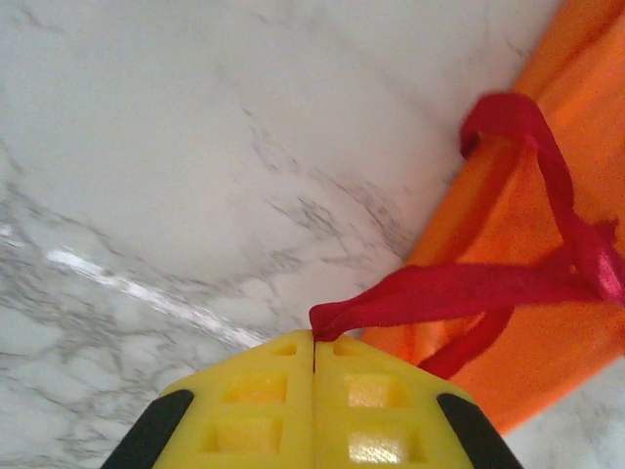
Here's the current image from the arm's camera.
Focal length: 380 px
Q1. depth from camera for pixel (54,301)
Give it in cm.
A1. 17.2

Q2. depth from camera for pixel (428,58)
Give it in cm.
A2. 18.3

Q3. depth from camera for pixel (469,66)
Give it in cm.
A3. 19.1

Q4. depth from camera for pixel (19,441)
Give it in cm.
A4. 19.0

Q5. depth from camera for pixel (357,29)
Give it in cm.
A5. 17.0

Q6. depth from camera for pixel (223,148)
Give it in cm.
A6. 17.1

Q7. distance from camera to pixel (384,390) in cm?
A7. 7.2

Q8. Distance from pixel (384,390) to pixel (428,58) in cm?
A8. 16.5

